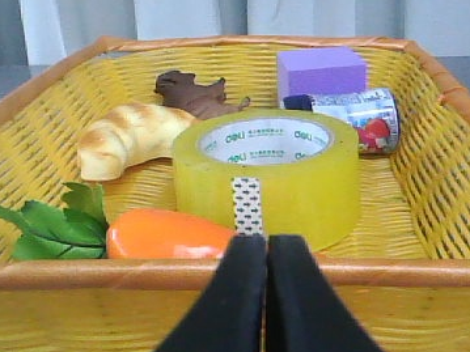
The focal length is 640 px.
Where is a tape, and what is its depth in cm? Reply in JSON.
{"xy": [271, 172], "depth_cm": 33.1}
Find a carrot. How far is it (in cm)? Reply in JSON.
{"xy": [145, 232], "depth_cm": 29.8}
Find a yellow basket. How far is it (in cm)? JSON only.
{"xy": [466, 237], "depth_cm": 30.6}
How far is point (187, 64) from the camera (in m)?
0.562
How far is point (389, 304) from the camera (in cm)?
22.3
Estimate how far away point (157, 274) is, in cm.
20.7
